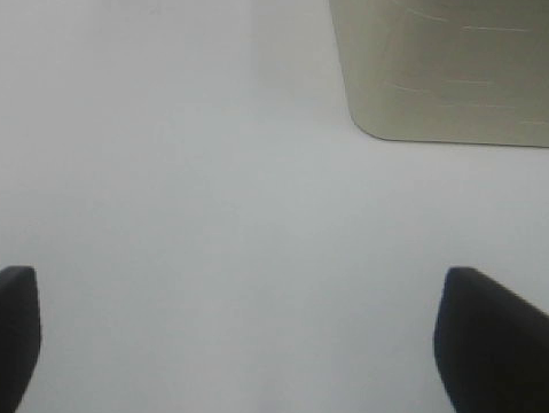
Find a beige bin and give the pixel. (457, 44)
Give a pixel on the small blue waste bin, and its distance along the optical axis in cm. Not found.
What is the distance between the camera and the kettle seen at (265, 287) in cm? Not in this picture.
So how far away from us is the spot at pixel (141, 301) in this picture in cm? About 37.1 cm.
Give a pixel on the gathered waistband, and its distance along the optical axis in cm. Not visible.
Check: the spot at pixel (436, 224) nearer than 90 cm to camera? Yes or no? Yes.
